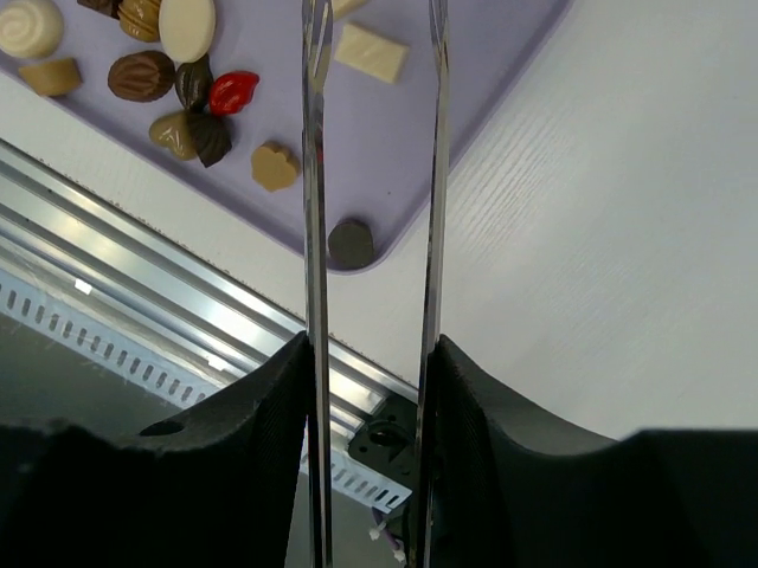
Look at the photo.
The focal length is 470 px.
the tan chocolate seen at <56, 77> lateral offset from jaws = Left: 6.8 inches
fingertips to the lilac tray seen at <377, 123> = 6.1 inches
